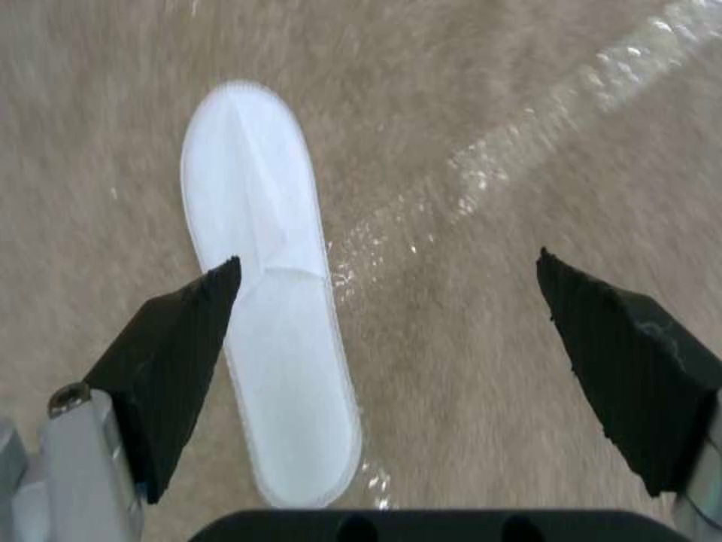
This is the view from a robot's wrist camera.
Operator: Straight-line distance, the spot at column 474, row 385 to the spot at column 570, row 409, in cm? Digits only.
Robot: 8.6
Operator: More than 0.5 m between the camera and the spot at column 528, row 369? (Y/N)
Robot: N
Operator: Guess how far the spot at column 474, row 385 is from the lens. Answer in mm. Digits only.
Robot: 320
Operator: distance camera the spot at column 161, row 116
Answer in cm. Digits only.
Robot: 28.5
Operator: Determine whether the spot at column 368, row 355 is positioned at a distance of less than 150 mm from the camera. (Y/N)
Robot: N
